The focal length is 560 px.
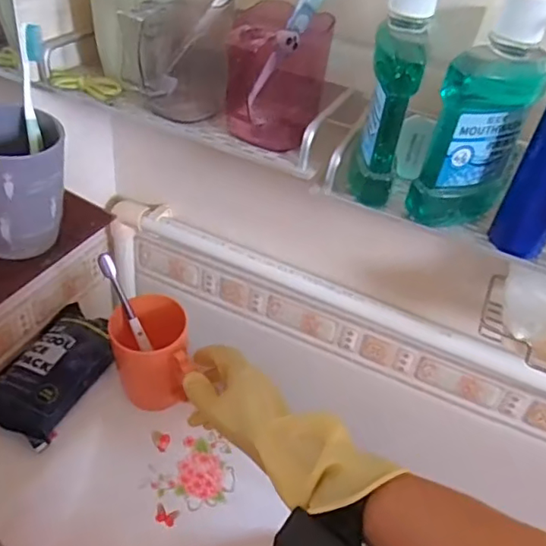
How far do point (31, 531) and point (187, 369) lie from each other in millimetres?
236

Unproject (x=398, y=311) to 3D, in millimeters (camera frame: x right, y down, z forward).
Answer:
(139, 43, 618)

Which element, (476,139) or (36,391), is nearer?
(476,139)

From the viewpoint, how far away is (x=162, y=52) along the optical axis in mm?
547

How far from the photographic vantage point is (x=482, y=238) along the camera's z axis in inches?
17.27

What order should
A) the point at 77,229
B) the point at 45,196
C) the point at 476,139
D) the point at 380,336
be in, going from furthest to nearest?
the point at 380,336 > the point at 77,229 > the point at 45,196 > the point at 476,139

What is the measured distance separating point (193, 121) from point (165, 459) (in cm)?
36.3

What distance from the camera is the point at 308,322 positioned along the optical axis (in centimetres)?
71.1

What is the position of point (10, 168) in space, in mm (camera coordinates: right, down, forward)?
(-200, -79, 418)

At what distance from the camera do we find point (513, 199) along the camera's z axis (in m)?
0.414

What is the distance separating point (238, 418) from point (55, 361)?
0.261m

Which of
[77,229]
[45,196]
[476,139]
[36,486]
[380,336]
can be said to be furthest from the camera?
[380,336]

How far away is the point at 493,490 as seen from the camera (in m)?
0.731

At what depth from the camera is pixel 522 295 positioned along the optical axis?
1.664 ft

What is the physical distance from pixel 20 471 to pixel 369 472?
37.7 centimetres

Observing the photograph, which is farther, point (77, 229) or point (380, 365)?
point (380, 365)

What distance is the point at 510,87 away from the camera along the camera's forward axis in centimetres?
37.6

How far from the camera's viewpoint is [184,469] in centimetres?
59.7

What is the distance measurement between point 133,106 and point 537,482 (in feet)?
2.121

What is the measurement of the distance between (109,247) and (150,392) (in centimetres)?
23.7

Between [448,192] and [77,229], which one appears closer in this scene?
[448,192]

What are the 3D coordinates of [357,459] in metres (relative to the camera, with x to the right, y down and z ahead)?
(0.063, 0.139, 0.417)

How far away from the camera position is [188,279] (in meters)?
0.763
